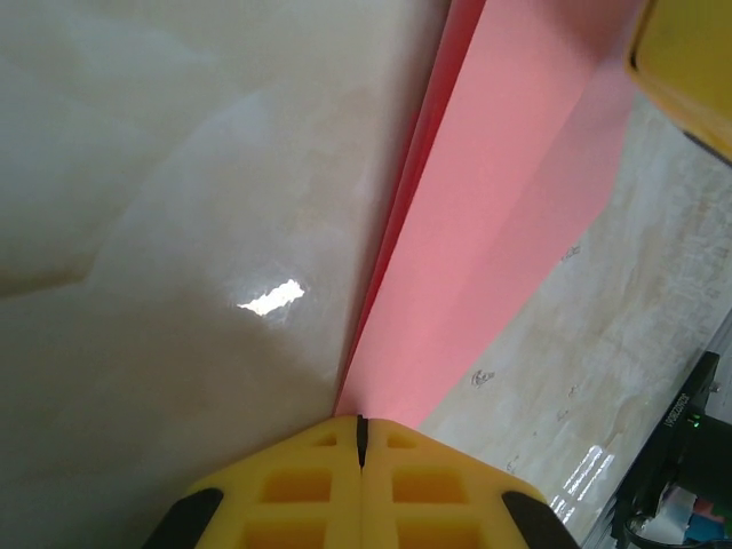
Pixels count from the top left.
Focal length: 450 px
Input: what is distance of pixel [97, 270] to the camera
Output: 5.5 cm
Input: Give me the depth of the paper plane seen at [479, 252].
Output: 10.5 cm
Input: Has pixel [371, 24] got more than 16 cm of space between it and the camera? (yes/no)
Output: no
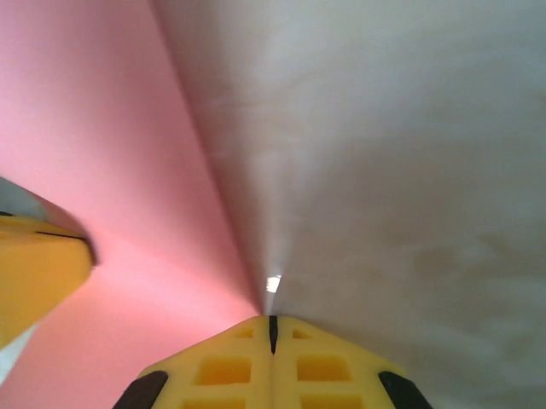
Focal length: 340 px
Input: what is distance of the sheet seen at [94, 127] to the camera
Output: 10.8 cm
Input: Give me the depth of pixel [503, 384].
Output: 7.1 cm
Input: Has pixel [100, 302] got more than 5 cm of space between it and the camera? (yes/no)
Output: yes
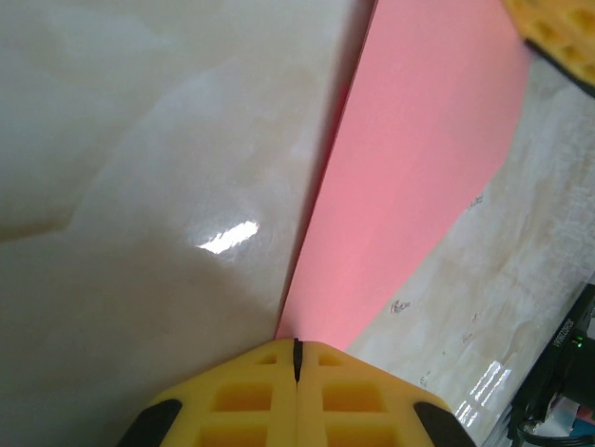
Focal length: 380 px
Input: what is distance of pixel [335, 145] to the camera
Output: 8.6 cm
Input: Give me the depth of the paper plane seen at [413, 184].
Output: 11.2 cm
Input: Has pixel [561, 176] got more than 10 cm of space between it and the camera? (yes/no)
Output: yes
